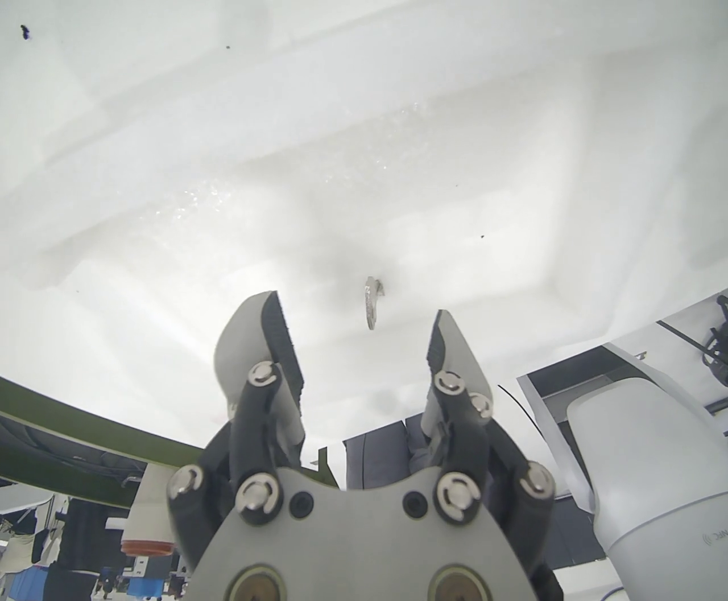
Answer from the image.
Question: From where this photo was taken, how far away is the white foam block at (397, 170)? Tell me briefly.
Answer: Somewhere near 11.8cm.

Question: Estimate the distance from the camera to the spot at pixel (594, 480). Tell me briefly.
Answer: Close to 37.2cm.

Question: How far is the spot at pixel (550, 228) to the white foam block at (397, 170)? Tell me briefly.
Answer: I get 9.0cm.

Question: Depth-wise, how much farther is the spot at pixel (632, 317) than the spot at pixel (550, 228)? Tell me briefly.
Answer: 9.0cm, approximately.

